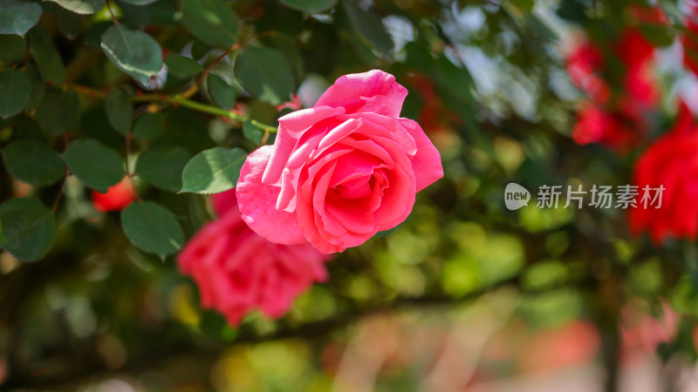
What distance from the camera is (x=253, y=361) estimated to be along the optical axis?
67.5 inches

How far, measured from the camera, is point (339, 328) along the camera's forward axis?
97 centimetres

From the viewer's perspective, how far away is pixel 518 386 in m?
4.20

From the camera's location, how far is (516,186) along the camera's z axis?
680 mm

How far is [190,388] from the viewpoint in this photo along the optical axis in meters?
1.39

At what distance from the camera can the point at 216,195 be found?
0.52 metres

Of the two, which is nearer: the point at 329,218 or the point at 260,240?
the point at 329,218

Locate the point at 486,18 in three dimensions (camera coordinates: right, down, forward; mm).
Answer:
(156, -201, 665)

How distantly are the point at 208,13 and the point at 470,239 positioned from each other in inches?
28.6

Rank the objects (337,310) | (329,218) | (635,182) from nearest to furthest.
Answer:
(329,218) < (635,182) < (337,310)

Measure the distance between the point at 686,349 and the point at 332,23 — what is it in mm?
617

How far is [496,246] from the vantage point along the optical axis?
49.0 inches

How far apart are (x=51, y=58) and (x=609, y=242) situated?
30.0 inches

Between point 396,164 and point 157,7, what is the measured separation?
0.75 ft

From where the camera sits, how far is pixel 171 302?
3.99 feet

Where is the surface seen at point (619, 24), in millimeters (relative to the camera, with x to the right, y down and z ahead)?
(310, -196, 671)

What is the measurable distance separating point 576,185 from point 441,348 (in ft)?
5.49

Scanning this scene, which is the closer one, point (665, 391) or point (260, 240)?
point (260, 240)

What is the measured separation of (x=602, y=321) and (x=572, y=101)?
410 mm

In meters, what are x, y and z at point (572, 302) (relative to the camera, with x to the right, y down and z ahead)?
(1.19, 0.57, 3.13)

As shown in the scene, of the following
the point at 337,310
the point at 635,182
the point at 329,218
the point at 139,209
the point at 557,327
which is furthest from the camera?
the point at 557,327

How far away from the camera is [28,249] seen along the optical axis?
0.38m

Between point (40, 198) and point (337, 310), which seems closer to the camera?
point (40, 198)
